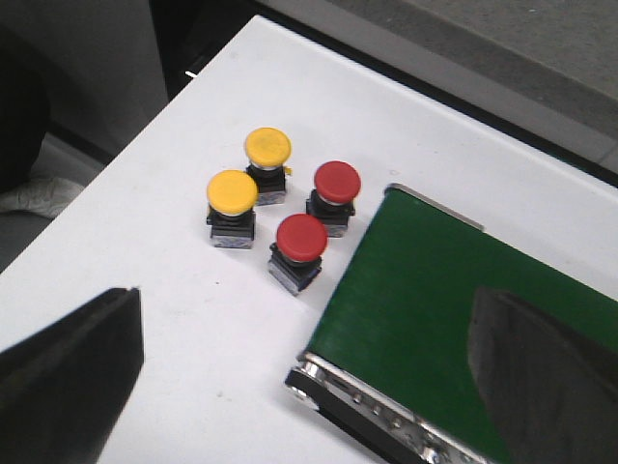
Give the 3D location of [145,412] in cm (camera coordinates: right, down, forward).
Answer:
(-11.8, 14.5, 34.3)

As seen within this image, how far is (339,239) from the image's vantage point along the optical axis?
0.427 metres

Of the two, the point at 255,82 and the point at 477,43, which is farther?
the point at 255,82

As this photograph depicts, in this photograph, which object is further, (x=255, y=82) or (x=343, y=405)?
(x=255, y=82)

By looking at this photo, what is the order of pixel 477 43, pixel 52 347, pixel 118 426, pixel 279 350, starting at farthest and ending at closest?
pixel 477 43, pixel 279 350, pixel 118 426, pixel 52 347

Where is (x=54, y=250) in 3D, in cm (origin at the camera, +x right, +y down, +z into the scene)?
(-20.9, 3.3, 39.0)

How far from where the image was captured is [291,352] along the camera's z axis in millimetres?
377

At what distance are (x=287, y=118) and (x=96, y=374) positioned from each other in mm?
430

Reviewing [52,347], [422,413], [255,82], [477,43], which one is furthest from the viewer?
[255,82]

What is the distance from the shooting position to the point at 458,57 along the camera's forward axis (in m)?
0.487

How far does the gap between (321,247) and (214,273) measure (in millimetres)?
108

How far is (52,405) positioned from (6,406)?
11mm

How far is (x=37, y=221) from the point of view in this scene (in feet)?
4.260

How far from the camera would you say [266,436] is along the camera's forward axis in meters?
0.348

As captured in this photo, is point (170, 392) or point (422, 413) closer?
point (422, 413)

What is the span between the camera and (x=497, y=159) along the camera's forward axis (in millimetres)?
505

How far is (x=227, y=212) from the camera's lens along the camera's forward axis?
34.7cm

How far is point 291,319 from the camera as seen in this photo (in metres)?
0.389

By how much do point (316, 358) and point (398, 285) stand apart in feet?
0.264

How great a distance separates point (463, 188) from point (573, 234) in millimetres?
114

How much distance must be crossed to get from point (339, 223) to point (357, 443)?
0.557ft

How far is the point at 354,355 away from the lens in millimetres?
315

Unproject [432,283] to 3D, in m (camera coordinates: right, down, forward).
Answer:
(0.089, 0.054, 0.348)
